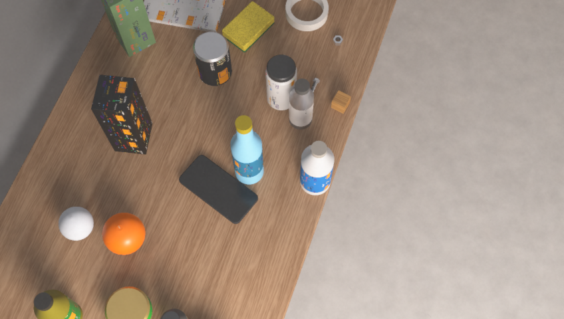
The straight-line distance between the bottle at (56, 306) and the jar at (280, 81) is 0.59 m.
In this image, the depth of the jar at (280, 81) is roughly 1.40 m.
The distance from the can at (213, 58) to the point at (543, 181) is 1.33 m.
